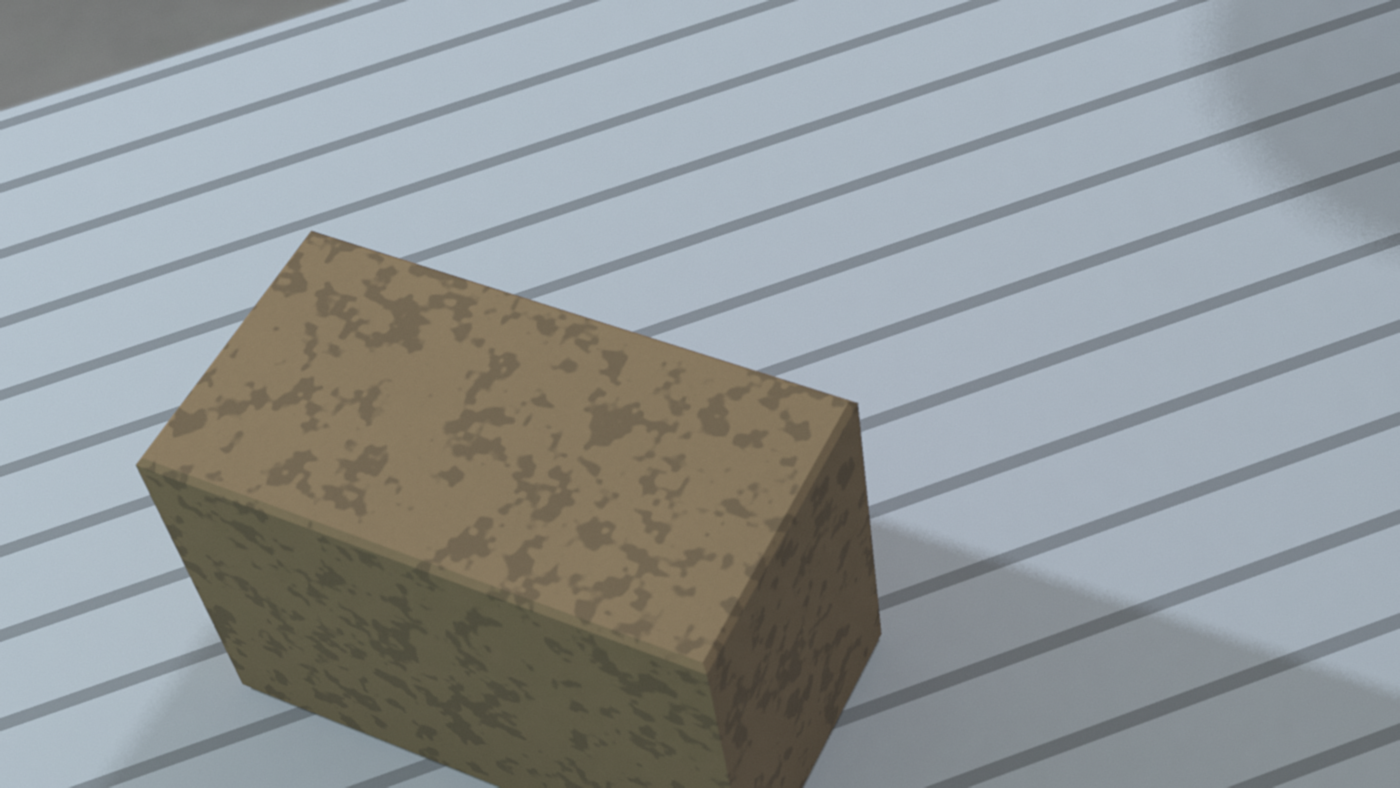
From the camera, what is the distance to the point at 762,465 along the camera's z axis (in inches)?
11.09

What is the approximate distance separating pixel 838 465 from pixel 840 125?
11.0 cm

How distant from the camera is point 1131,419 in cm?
34.3

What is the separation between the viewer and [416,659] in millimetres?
299

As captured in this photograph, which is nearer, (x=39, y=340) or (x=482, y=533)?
(x=482, y=533)

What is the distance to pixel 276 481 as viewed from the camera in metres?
0.288

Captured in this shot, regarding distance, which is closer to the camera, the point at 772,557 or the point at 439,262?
the point at 772,557

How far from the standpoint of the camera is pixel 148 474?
11.56 inches

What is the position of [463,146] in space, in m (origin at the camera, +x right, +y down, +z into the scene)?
(-0.037, -0.039, 0.391)

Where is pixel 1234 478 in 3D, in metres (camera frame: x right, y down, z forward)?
(0.073, 0.011, 0.335)

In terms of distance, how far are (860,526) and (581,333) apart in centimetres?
4.2

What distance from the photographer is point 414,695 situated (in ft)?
1.009

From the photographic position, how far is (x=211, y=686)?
1.093 ft

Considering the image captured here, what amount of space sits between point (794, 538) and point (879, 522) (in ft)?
0.194

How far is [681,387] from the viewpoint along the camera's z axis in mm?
290

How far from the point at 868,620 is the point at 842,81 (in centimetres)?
10.7

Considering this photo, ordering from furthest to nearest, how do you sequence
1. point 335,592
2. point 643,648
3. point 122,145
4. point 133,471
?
point 122,145 > point 133,471 > point 335,592 > point 643,648
